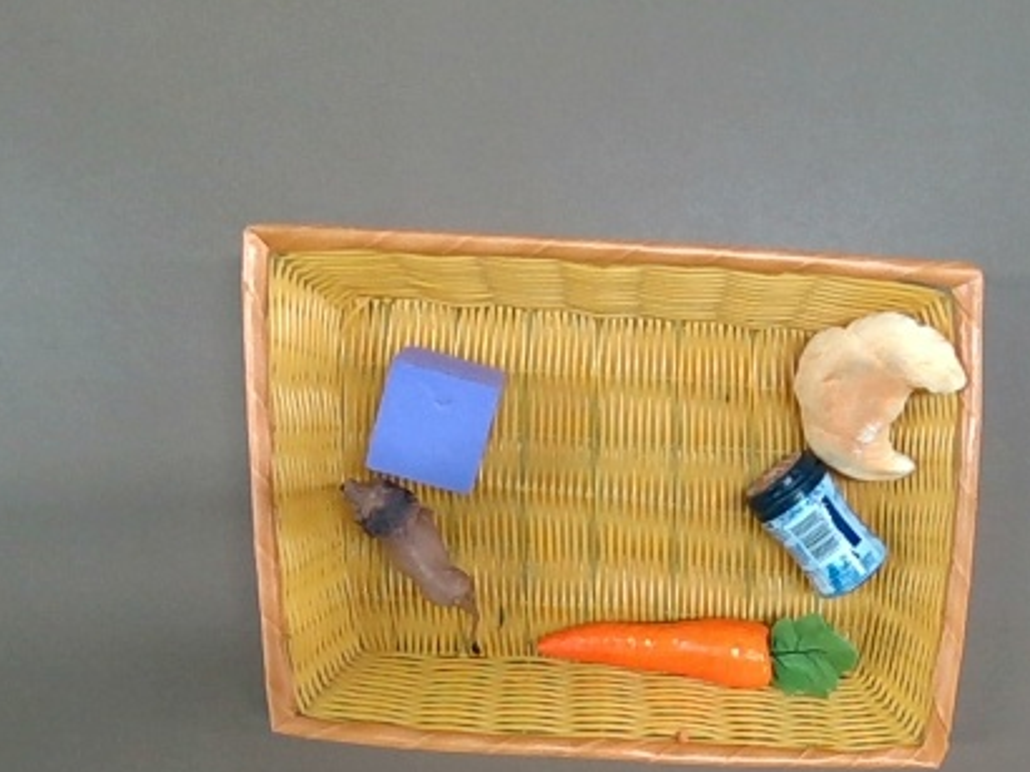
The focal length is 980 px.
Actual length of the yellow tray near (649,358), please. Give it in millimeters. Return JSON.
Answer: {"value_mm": 395}
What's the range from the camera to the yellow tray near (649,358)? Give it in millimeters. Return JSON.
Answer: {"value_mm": 579}
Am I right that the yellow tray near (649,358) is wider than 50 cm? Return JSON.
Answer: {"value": false}
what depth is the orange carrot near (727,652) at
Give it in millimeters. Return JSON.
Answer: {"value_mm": 584}
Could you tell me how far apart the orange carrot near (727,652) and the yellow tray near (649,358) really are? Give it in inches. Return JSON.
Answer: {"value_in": 7.1}
